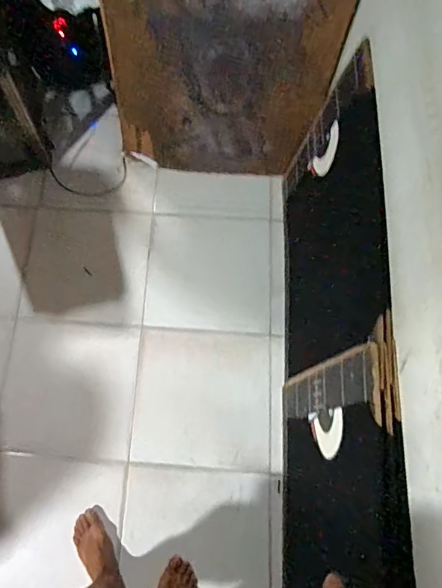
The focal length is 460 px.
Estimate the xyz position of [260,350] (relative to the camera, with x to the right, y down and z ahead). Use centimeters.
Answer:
(11.4, 17.5, 143.5)

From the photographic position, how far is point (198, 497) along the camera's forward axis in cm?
128.9

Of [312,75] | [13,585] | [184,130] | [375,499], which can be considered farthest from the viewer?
[184,130]

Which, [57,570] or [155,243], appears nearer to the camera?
[57,570]

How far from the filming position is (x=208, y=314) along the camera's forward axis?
1470 millimetres

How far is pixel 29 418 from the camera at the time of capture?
131.2cm

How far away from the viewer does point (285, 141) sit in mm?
1511

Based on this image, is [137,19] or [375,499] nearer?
[375,499]

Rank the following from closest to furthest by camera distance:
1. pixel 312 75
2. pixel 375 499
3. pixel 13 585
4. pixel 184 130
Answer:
pixel 375 499 < pixel 13 585 < pixel 312 75 < pixel 184 130

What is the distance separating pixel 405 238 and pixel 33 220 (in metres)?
1.239

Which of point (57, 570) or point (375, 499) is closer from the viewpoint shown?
point (375, 499)

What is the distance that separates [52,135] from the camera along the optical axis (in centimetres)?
173.5

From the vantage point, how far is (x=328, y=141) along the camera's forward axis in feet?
4.126

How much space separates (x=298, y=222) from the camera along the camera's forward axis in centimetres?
141.9

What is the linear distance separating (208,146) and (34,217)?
664 mm

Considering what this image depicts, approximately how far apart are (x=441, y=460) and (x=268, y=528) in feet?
2.458

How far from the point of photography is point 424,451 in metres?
0.729

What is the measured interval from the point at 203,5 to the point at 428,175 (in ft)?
2.634

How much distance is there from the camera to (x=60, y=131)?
5.681 ft

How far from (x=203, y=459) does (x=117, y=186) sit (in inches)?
37.20

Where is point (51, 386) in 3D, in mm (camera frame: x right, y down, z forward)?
(-526, 287, 1352)

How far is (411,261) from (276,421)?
70.9 centimetres

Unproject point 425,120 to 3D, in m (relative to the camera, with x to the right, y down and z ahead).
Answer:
(0.327, -0.283, 0.792)
